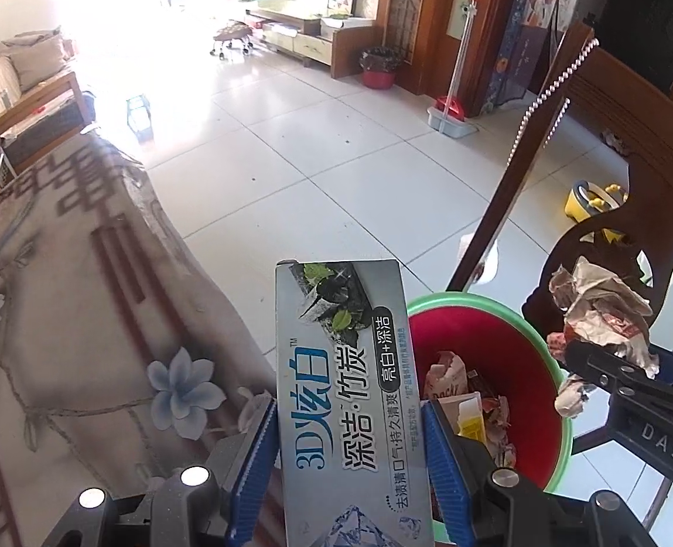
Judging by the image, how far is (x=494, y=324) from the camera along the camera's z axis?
0.364 metres

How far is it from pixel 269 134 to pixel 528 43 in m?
1.751

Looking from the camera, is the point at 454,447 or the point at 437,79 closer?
the point at 454,447

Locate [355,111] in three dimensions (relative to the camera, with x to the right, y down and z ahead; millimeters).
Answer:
(97, -926, 1903)

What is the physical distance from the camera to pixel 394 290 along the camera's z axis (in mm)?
129

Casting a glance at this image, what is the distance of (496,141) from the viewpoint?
5.993ft

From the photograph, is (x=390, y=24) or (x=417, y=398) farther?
(x=390, y=24)

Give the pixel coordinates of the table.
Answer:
[28,335]

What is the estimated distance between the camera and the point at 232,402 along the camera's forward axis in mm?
217

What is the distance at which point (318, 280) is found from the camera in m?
0.130

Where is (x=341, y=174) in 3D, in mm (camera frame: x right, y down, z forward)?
(18, -436, 1537)

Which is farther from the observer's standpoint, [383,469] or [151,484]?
[151,484]

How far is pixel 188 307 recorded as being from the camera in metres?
0.260

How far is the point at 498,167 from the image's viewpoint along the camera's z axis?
1.671 metres

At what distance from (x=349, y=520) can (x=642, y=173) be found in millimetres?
421

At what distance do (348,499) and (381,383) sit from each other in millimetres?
39

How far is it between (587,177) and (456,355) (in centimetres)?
203.9

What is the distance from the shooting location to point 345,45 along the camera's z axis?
204.0 cm
